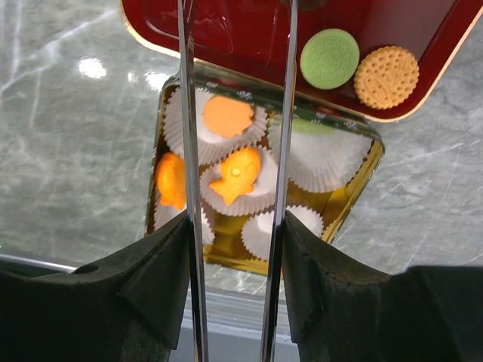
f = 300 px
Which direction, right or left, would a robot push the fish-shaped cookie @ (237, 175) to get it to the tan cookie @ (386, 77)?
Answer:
Right.
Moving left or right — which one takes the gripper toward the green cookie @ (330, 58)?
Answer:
Right.
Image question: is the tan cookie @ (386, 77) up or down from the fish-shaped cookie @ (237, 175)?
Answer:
Up.
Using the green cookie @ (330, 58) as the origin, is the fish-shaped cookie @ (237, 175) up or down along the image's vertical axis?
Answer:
Down.
